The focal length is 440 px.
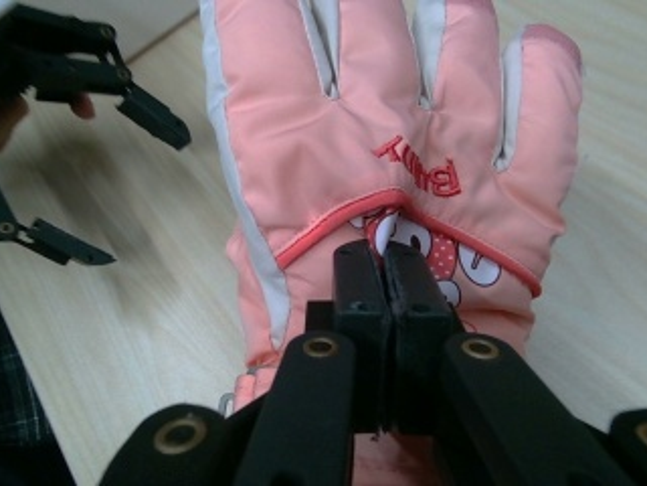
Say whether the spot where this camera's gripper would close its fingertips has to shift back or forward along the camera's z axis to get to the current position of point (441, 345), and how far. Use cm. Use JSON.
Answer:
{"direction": "back", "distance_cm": 3.9}

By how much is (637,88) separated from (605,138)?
0.04m

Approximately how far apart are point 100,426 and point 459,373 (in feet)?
0.74

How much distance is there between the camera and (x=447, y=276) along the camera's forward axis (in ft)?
0.37

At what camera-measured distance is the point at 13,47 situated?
0.21 meters

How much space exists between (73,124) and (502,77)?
0.31 meters

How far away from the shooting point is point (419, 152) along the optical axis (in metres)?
0.11

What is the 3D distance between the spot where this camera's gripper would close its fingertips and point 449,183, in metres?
0.03

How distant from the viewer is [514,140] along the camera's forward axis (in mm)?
121

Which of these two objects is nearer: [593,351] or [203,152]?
[593,351]

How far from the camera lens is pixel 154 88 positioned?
319mm

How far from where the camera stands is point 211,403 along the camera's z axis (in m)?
0.22

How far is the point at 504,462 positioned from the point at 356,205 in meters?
0.07

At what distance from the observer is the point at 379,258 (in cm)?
10.6

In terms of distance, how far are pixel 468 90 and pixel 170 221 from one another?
201 mm

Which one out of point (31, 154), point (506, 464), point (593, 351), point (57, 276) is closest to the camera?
point (506, 464)

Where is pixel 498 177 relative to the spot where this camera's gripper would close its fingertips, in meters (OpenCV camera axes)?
(0.037, -0.025, 0.008)

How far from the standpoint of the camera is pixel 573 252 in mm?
211

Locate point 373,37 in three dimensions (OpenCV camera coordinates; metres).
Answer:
(0.013, -0.053, 0.112)

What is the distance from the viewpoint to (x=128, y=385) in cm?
23.2

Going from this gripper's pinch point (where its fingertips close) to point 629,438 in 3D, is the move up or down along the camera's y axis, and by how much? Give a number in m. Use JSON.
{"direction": "down", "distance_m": 0.017}

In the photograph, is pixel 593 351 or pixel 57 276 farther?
pixel 57 276

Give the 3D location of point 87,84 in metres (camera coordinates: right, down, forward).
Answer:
(-0.122, -0.082, 0.228)

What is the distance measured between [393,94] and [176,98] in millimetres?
242

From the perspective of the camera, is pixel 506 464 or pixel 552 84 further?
pixel 552 84

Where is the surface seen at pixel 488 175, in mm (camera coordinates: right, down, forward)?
(45, -18, 118)

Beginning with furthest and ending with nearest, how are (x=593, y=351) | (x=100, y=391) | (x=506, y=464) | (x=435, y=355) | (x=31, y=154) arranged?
(x=31, y=154)
(x=100, y=391)
(x=593, y=351)
(x=435, y=355)
(x=506, y=464)
